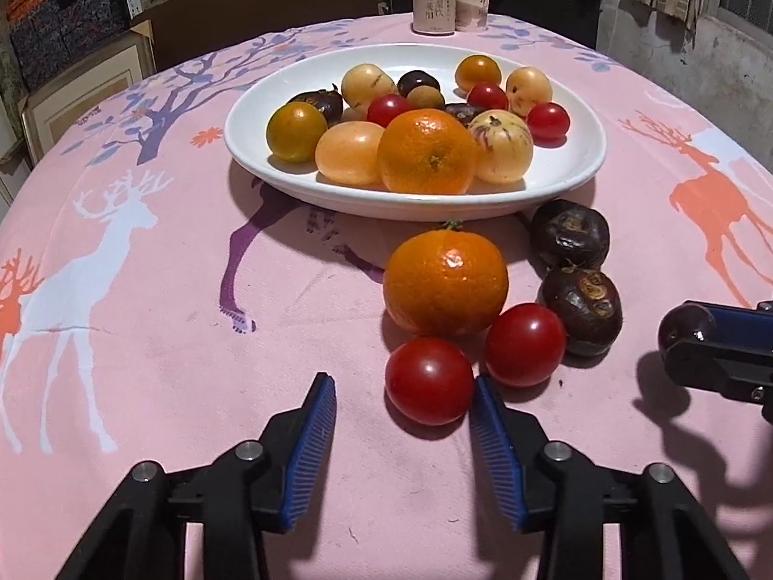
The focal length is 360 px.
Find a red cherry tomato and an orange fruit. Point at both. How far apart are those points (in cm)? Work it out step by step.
Red cherry tomato: pixel (428, 377), depth ≈ 11.0 cm
Orange fruit: pixel (444, 278), depth ≈ 11.7 cm
Gap in the image plane ≈ 3.1 cm
Depth gap = 11.7 - 11.0 = 0.7 cm
Straight-line distance = sqrt(gap in the image plane^2 + depth gap^2) = sqrt(3.1^2 + 0.7^2) = 3.2 cm
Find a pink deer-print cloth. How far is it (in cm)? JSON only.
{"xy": [186, 305], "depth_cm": 15.5}
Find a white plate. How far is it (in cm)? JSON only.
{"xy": [559, 169], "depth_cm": 20.1}
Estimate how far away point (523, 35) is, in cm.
46.2
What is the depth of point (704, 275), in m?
0.16
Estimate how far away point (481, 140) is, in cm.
16.6
